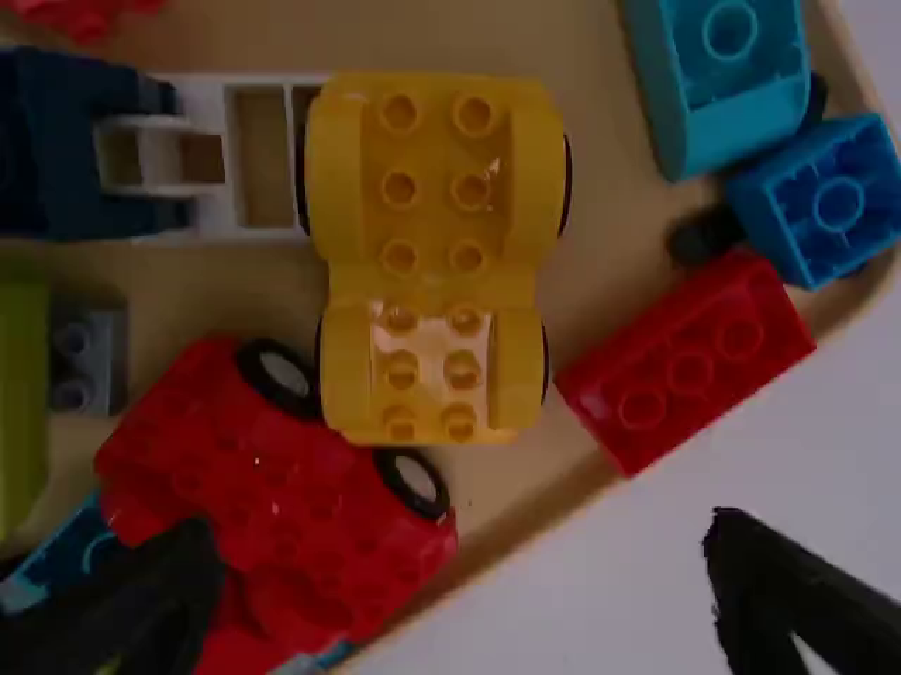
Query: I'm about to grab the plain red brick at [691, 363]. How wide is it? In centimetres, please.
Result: That'd be about 3.8 centimetres.
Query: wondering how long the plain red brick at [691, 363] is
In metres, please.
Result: Approximately 0.065 metres.
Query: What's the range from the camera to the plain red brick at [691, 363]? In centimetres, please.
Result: Roughly 15.4 centimetres.
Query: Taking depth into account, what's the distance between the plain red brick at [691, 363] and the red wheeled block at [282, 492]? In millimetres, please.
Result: 118 millimetres or so.
